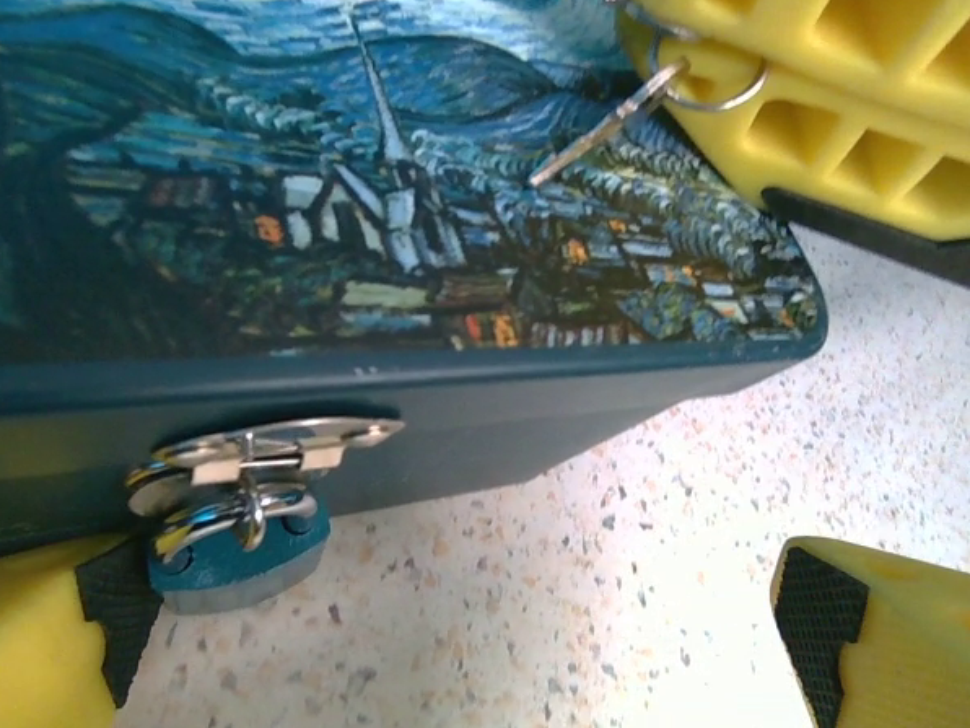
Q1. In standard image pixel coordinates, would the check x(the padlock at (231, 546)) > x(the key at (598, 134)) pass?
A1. no

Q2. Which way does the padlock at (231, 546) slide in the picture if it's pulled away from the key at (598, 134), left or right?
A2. left

